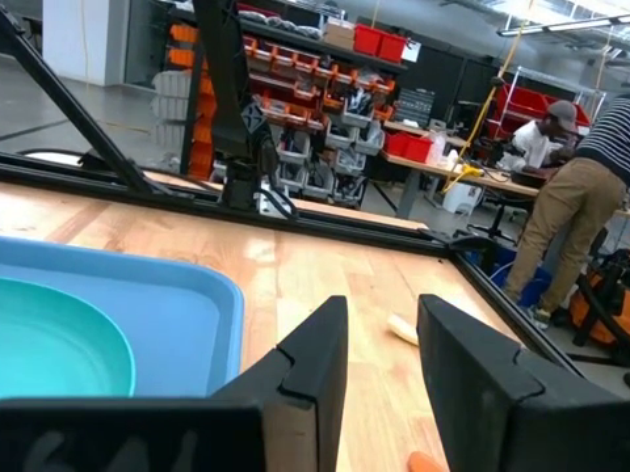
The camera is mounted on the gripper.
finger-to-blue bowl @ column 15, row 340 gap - 12.4 inches
